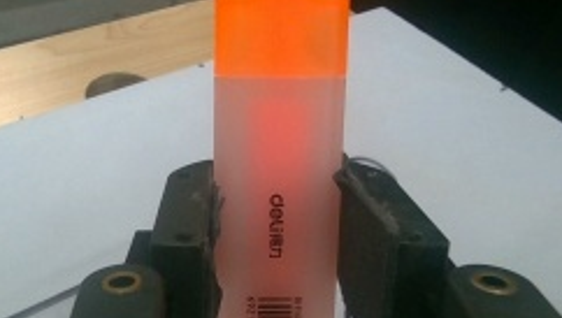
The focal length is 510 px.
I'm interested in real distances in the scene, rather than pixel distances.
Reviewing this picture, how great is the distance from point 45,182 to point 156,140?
0.068m

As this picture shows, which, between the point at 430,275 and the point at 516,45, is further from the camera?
the point at 516,45

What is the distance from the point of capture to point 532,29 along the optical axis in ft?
1.940

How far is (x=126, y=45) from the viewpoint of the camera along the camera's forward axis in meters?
0.386

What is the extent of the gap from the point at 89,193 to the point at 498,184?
248 millimetres

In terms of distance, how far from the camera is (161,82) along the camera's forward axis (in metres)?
0.331

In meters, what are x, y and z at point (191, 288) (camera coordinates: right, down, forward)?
(-0.013, 0.020, 0.074)

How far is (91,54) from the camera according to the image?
0.368 meters

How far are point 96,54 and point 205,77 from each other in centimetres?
9.3

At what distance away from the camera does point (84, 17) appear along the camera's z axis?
1607 millimetres

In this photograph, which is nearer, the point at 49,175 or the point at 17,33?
the point at 49,175

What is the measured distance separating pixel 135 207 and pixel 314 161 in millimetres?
180

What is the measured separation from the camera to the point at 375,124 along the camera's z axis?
1.148 feet

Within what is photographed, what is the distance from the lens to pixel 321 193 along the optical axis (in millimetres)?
94

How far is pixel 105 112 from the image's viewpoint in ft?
0.977

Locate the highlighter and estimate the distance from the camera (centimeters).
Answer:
(282, 59), 9.4 centimeters

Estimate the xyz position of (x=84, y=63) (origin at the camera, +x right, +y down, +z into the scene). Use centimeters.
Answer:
(-14.3, -6.9, 35.8)

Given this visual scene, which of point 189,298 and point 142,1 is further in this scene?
point 142,1
